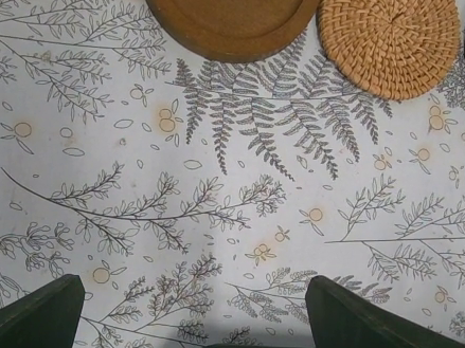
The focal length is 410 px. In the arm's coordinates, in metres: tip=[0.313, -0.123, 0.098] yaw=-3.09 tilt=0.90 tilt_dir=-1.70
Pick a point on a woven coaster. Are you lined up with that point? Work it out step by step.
Woven coaster: at (388, 26)
Going straight down, the gripper lands at: (161, 266)
Gap right in the image ≈ 0.142 m
Gap up in the image ≈ 0.150 m
Image right, in the arm's axes = (cos(yaw), sin(yaw)) = (cos(-3.09), sin(-3.09)) = (-0.999, -0.052)
Image up, in the arm's axes = (-sin(yaw), cos(yaw)) = (0.052, -0.999)
Move = gap right * image right + gap up * image up = 0.142 * (-0.999, -0.052) + 0.150 * (0.052, -0.999) = (-0.134, -0.157) m
New position = tip + move = (0.313, -0.123) + (-0.134, -0.157) = (0.179, -0.280) m
Length of the move = sqrt((-0.134)^2 + (-0.157)^2) = 0.206 m
Lined up (within 0.02 m)? 0.206 >= 0.02, so no
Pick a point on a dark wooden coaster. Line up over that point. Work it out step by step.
Dark wooden coaster: at (228, 17)
Going straight down, the gripper lands at: (161, 266)
Gap right in the image ≈ 0.036 m
Gap up in the image ≈ 0.143 m
Image right, in the arm's axes = (cos(yaw), sin(yaw)) = (cos(-3.09), sin(-3.09)) = (-0.999, -0.052)
Image up, in the arm's axes = (-sin(yaw), cos(yaw)) = (0.052, -0.999)
Move = gap right * image right + gap up * image up = 0.036 * (-0.999, -0.052) + 0.143 * (0.052, -0.999) = (-0.029, -0.145) m
New position = tip + move = (0.313, -0.123) + (-0.029, -0.145) = (0.284, -0.268) m
Length of the move = sqrt((-0.029)^2 + (-0.145)^2) = 0.148 m
Lined up before the move (within 0.02 m)? 0.148 >= 0.02, so no
